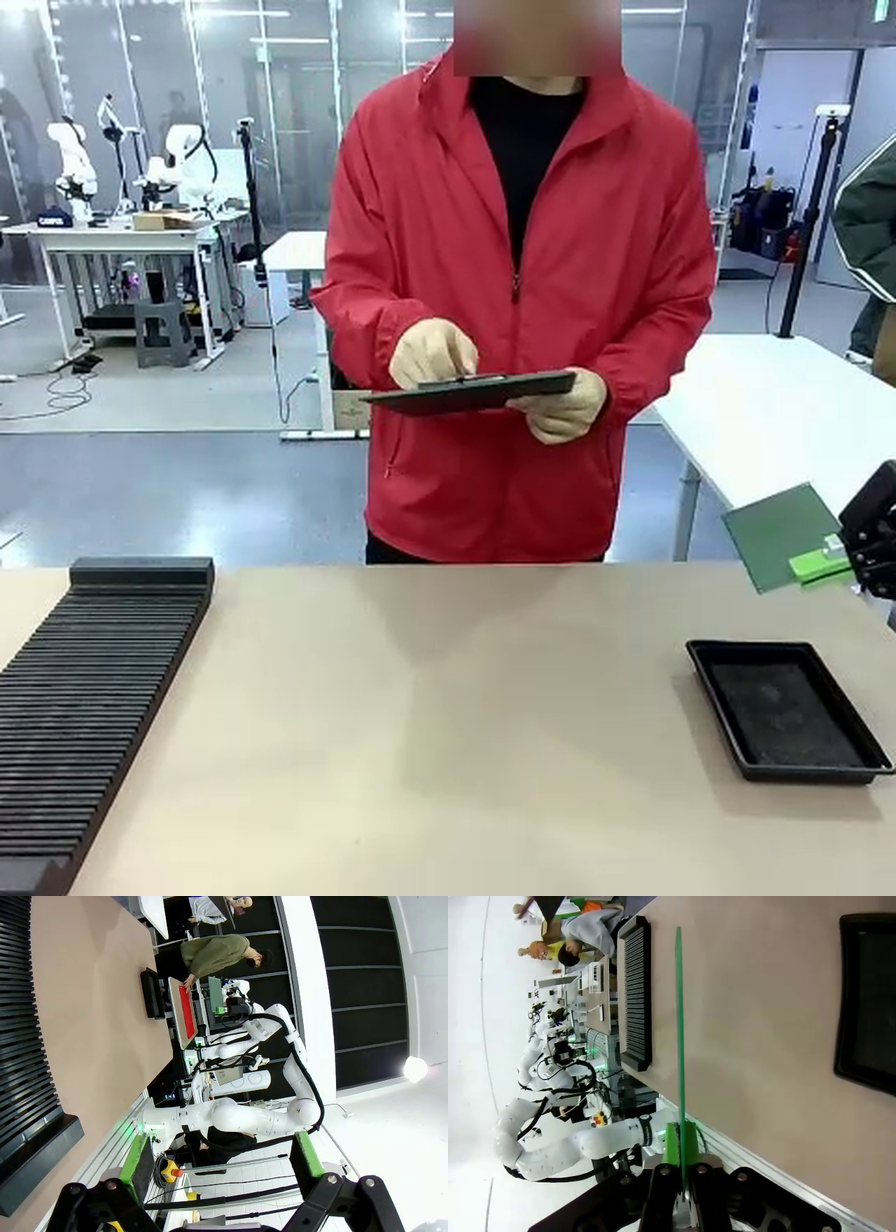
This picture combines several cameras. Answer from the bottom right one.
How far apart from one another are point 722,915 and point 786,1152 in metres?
0.442

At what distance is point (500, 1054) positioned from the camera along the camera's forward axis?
4016mm

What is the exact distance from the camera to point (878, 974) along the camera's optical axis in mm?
198

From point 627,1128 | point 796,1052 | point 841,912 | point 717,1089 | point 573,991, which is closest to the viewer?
point 841,912

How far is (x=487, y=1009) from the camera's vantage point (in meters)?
3.640

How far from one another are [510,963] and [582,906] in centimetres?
181.6

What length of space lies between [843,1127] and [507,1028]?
16.535ft

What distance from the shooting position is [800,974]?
0.303 meters

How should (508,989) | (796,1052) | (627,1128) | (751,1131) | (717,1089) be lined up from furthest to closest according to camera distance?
(508,989), (627,1128), (717,1089), (751,1131), (796,1052)

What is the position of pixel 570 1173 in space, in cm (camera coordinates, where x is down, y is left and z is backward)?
(158.3, 157.6, -343.2)

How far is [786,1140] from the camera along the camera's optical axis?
14.37 inches

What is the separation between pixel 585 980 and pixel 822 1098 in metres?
2.513

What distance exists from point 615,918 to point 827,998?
2240 millimetres

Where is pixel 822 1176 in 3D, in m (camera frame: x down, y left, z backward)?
(0.157, -0.220, -0.303)

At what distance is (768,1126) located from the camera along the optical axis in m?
0.399

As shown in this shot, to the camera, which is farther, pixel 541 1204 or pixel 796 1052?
pixel 541 1204

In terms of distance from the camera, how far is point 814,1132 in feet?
1.040

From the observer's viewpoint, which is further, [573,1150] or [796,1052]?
[573,1150]

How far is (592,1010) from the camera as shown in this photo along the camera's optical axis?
2.194 m

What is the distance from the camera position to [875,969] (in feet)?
0.653

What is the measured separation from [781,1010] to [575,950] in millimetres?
2327

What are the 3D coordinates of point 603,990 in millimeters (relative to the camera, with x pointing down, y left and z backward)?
(-618, 537, -1825)

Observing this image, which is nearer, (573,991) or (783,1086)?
(783,1086)
